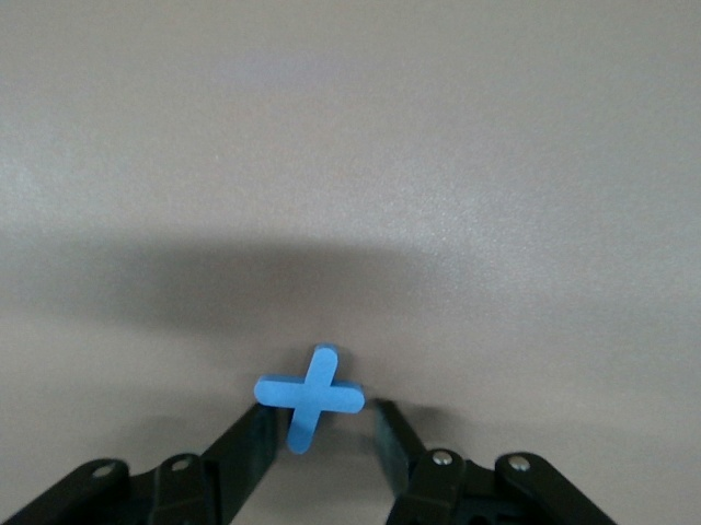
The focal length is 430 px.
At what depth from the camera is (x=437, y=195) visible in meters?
0.148

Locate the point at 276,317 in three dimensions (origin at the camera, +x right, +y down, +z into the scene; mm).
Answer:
(-27, 19, 148)

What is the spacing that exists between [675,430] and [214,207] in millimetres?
183

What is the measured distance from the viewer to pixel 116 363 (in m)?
0.148

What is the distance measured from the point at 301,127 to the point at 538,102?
84 mm

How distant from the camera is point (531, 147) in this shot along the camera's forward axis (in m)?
0.148

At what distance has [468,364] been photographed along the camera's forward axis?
0.150m

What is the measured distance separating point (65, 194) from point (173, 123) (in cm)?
4.5

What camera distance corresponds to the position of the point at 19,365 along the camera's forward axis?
0.147 metres

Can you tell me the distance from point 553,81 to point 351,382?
5.03 inches

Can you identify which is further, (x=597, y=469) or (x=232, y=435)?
(x=597, y=469)

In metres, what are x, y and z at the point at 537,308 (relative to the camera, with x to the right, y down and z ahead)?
(0.065, 0.016, 0.150)

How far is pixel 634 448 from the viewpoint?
0.496ft

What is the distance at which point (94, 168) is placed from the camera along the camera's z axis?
0.479 feet

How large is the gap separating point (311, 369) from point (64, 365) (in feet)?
0.290

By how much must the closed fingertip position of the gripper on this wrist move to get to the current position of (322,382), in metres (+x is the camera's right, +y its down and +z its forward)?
(0.001, -0.021, -0.026)

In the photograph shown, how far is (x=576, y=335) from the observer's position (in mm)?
150

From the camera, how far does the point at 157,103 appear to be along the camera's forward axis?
146 mm

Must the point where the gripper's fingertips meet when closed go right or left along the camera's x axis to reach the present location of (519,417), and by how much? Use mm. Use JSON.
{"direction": "right", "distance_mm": 70}

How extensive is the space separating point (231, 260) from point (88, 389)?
2.68 inches

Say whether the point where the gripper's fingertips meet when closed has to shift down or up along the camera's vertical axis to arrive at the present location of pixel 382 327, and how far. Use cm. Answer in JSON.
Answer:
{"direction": "up", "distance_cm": 3.8}

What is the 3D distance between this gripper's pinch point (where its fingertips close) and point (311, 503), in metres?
0.029

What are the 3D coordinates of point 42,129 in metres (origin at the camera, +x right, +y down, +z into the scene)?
(-0.108, -0.047, 0.145)
